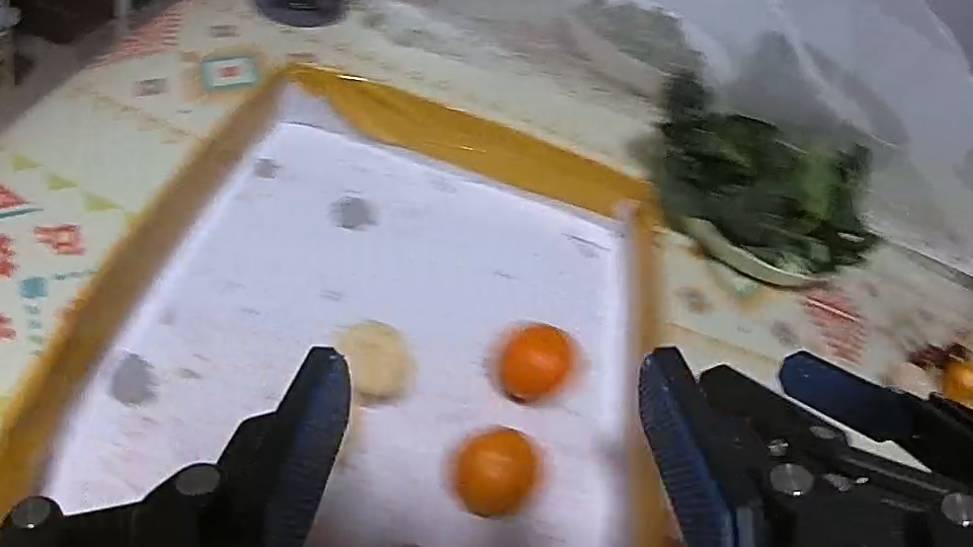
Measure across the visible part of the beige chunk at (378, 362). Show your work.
Real span ≈ 3.3 cm
Edges: (363, 321), (392, 399)
Apparent span = √((392 - 363)² + (399 - 321)²) = 83 px
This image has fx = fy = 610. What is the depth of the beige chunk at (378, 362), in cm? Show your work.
Distance from the camera = focal length · real span / apparent span = 610 · 3.3 / 83 = 24.3 cm
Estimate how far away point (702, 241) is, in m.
0.389
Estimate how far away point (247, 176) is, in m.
0.310
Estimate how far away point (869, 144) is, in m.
0.467
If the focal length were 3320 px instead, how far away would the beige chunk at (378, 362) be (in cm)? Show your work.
Distance from the camera = focal length · real span / apparent span = 3320 · 3.3 / 83 = 132.0 cm
